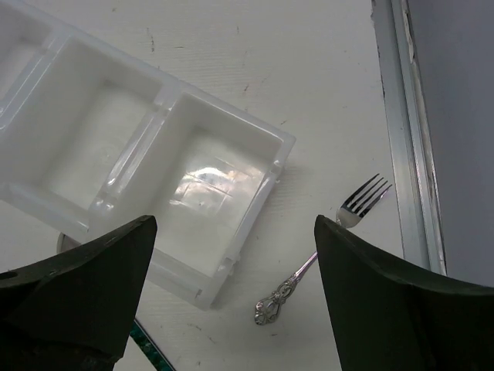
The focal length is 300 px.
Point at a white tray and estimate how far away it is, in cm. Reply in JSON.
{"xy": [110, 142], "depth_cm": 34.5}
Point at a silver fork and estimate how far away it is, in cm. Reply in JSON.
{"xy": [357, 205], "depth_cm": 34.0}
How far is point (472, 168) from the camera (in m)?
0.32
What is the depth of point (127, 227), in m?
0.12
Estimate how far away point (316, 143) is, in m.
0.35
